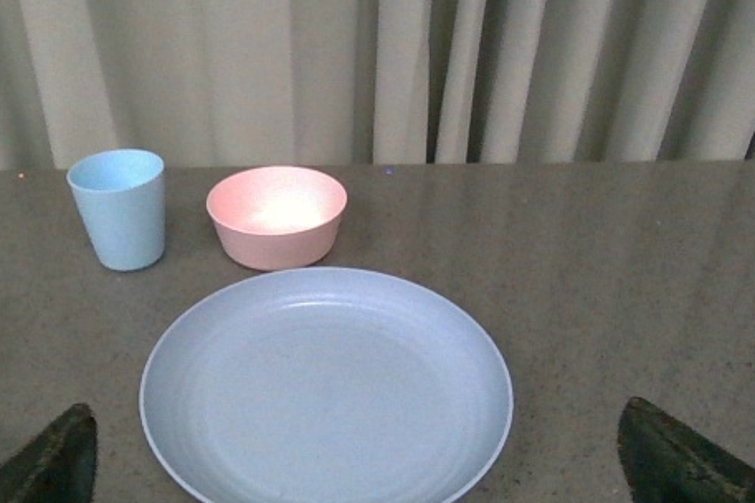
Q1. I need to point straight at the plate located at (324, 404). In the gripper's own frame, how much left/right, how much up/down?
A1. Aligning the claw with the plate located at (324, 404) in the gripper's own frame takes 6 millimeters to the right and 212 millimeters down.

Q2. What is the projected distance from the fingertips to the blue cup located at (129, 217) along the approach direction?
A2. That'd be 396 millimeters.

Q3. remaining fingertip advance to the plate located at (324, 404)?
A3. About 243 millimeters, forward only.

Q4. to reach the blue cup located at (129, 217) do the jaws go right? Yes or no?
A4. no

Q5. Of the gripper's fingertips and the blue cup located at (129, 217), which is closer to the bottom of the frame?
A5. The gripper's fingertips are closer to the bottom edge than the blue cup located at (129, 217).

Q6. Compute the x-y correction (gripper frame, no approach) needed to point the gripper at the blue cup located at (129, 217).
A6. The gripper should go 145 millimeters to the left and 155 millimeters down.

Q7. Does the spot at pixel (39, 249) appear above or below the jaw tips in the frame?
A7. The spot at pixel (39, 249) appears above the jaw tips in the frame.

